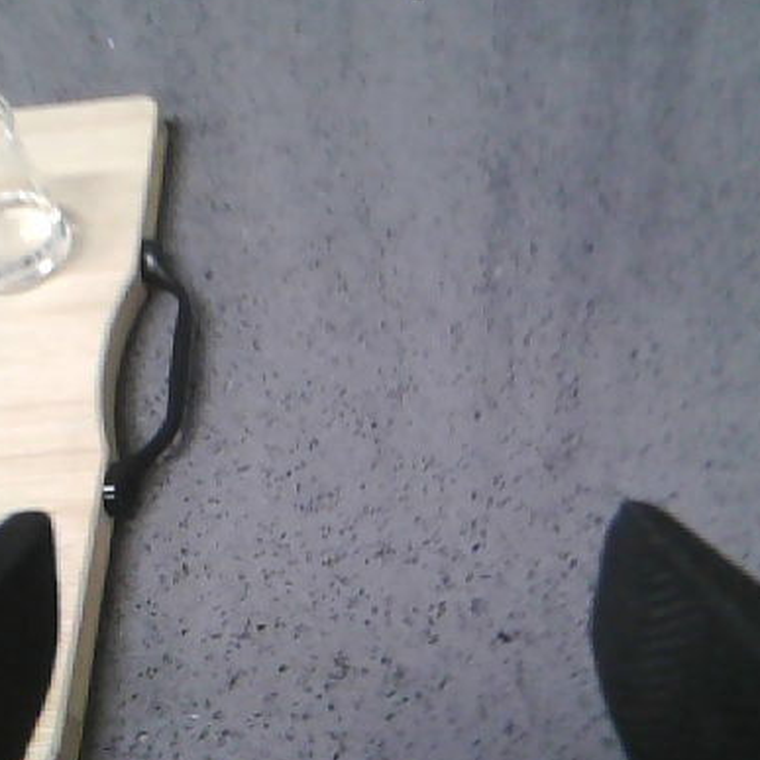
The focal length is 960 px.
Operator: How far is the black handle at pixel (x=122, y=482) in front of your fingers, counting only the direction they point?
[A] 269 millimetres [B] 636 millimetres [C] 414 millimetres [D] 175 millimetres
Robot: D
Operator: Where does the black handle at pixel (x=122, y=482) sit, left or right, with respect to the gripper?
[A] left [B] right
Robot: A
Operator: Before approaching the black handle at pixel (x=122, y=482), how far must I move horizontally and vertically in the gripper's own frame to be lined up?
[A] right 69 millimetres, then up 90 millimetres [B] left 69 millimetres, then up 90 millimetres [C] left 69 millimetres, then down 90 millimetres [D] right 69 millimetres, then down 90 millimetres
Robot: C
